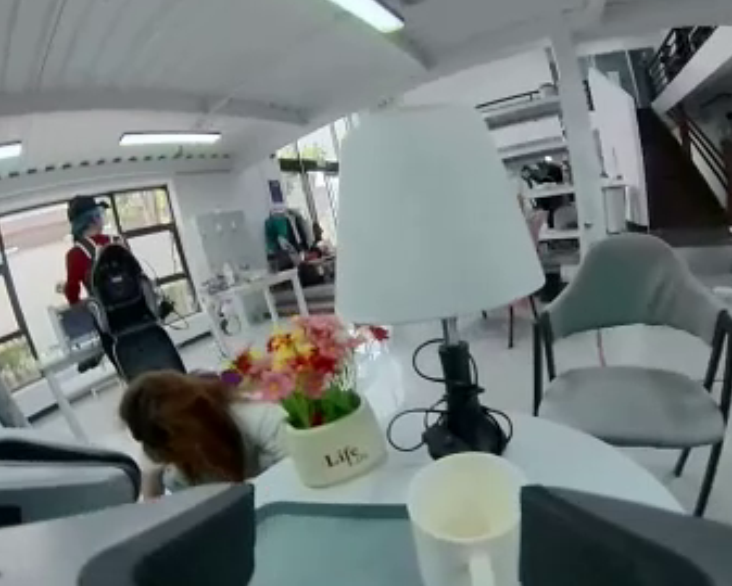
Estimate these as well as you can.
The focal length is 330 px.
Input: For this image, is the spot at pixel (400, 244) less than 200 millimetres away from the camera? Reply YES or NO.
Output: NO.
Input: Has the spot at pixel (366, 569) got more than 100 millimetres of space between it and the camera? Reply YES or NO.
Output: YES.
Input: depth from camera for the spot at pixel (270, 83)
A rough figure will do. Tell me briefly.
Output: Approximately 3259 millimetres.
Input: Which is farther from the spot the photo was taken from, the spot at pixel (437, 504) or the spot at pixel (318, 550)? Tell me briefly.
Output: It's the spot at pixel (318, 550).
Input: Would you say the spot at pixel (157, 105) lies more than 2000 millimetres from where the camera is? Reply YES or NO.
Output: YES.
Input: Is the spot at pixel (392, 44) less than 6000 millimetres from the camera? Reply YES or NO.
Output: YES.
